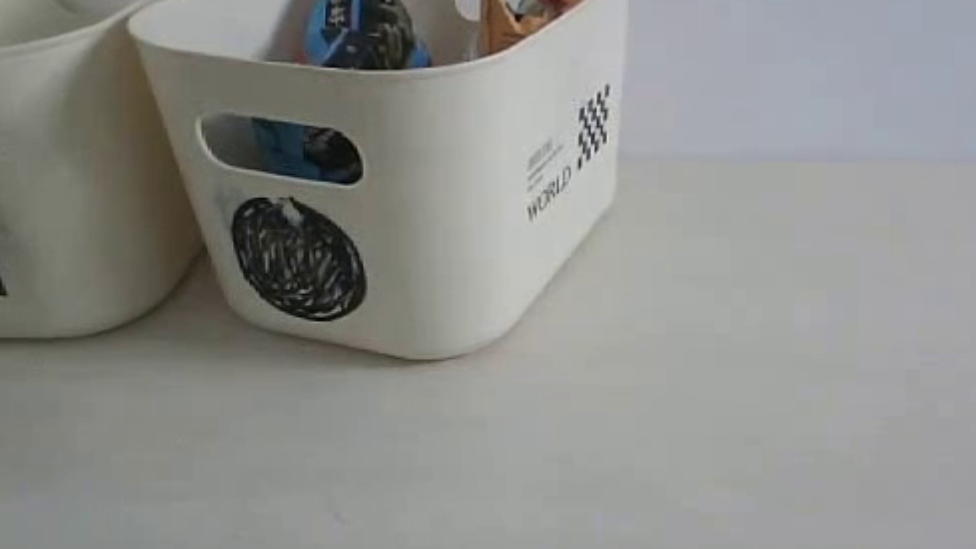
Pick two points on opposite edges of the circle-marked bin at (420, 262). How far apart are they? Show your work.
Actual size ≈ 22.9 cm
Edges: (176, 148), (615, 148)
Apparent size = 615 − 176 = 439 px
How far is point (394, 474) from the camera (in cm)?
40.4
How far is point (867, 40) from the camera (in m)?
0.618
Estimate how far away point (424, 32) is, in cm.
59.9
